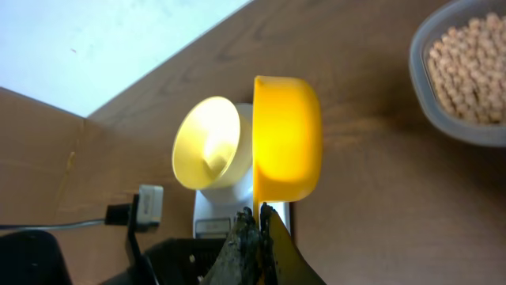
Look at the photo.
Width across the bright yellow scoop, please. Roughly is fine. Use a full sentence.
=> To grasp the bright yellow scoop, the gripper must open about 3 centimetres.
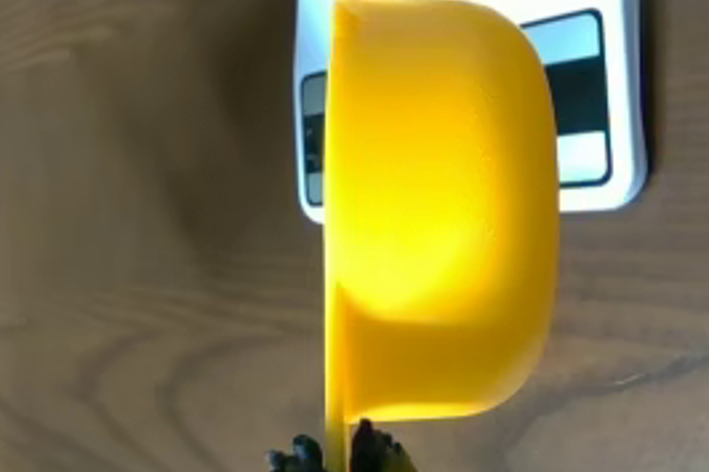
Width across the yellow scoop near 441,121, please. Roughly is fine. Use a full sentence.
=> To grasp the yellow scoop near 441,121, the gripper must open about 3 centimetres.
